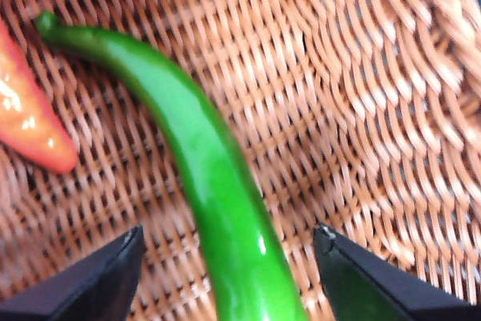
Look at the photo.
(1) How far should I advance the hand so its fingertips are level with the orange carrot at pixel (x=8, y=106)? Reply in plain English.
Solution: Still 1.2 cm.
(2) Tell me how the hand must move, in its own frame, to be at the long glossy green pepper at pixel (x=209, y=162). Reply in plain English.
Solution: Move 0.7 cm left, 3.0 cm up and 0.3 cm back.
(3) Estimate the left/right move needed to align the gripper with the orange carrot at pixel (x=8, y=106). Reply in plain English.
Solution: My estimate is 7.7 cm left.
